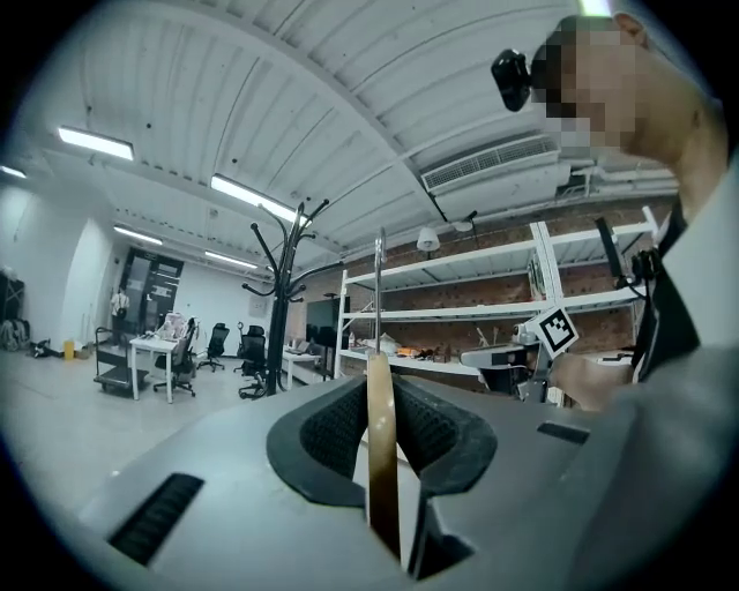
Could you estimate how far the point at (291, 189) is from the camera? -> 6.3 feet.
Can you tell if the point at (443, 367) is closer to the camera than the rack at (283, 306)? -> No.
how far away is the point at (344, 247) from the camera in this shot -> 11.3 feet.
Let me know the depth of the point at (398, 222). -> 8.3 feet.
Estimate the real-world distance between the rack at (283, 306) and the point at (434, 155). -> 6.2 feet.
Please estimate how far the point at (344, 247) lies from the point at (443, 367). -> 9.6 feet.
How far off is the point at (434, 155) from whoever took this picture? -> 4.6 feet.
